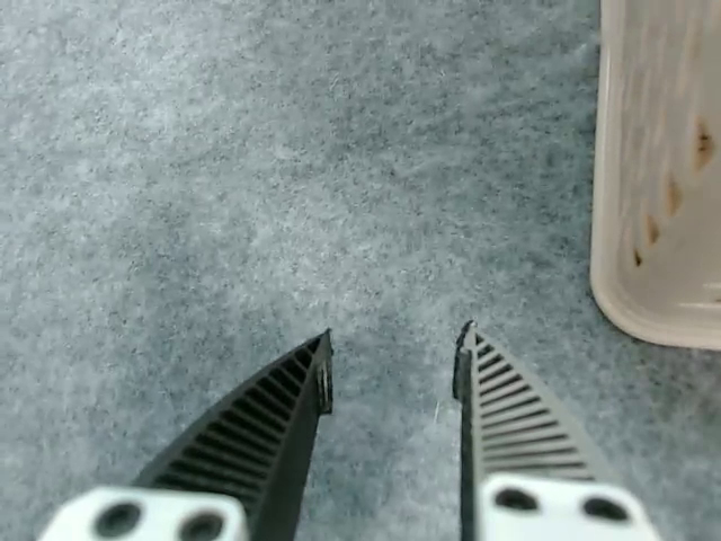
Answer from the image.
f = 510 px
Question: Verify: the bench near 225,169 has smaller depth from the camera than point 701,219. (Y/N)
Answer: N

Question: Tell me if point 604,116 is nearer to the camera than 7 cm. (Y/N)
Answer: N

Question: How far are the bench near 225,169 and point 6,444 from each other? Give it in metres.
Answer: 0.126

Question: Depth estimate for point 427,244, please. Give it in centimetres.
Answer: 16.3

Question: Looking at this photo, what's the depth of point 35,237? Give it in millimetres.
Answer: 211

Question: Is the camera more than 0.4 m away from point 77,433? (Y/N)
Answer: N

